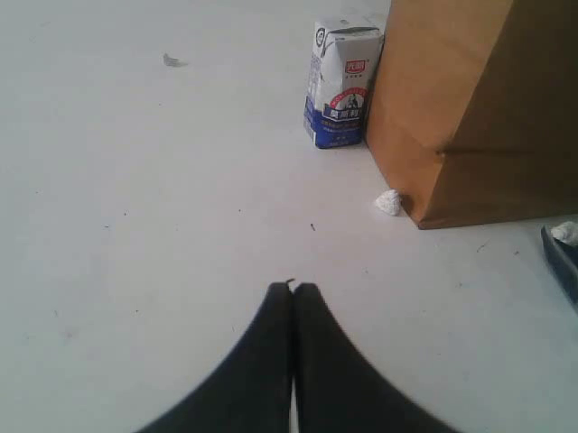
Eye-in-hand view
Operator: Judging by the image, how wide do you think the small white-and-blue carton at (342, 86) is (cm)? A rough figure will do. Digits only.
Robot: 5
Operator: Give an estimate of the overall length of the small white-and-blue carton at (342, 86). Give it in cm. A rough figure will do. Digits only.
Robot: 11
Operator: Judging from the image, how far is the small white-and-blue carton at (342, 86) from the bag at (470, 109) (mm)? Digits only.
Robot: 111
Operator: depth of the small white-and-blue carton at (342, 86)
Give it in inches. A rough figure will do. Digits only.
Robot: 14
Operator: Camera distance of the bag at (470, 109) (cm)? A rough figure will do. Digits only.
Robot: 27
